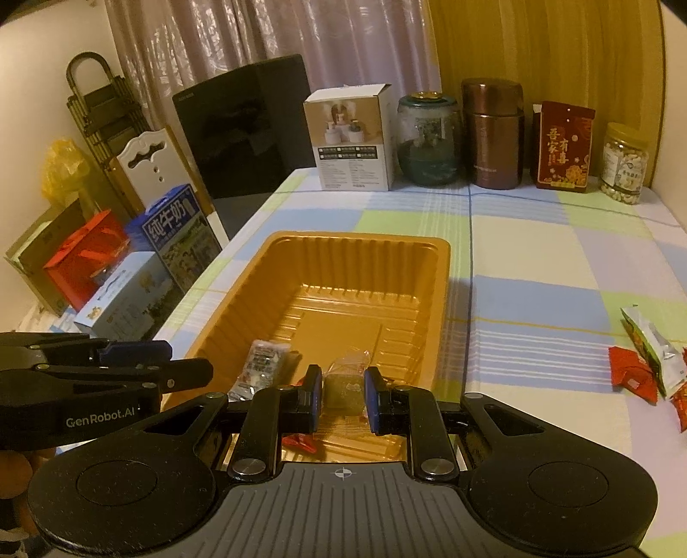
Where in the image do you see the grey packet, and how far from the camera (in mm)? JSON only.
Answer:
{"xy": [262, 365], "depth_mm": 296}

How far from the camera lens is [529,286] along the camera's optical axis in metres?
0.335

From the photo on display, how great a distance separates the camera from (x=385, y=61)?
3.658ft

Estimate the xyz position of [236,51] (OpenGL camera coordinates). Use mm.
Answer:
(-517, 1220, -1184)

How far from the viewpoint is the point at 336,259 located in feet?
1.226

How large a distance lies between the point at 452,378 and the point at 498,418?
0.699 feet

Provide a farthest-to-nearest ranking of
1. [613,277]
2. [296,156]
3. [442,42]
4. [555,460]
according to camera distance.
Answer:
[296,156]
[442,42]
[613,277]
[555,460]

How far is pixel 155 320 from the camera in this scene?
2.493ft

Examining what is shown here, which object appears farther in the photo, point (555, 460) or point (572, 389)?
point (572, 389)

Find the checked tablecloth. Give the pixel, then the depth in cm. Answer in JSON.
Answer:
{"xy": [537, 241], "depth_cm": 39.1}

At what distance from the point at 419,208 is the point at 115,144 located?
6.652 ft

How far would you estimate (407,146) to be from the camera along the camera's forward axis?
0.515m

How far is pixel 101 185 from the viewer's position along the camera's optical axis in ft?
4.705

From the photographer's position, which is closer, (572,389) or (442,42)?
(572,389)

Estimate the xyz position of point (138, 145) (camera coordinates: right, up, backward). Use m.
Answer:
(-0.869, 0.651, -1.060)

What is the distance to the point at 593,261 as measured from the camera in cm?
33.8

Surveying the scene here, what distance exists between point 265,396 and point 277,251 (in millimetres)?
307

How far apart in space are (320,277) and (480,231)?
0.786 feet

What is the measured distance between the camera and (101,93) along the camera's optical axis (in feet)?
4.306
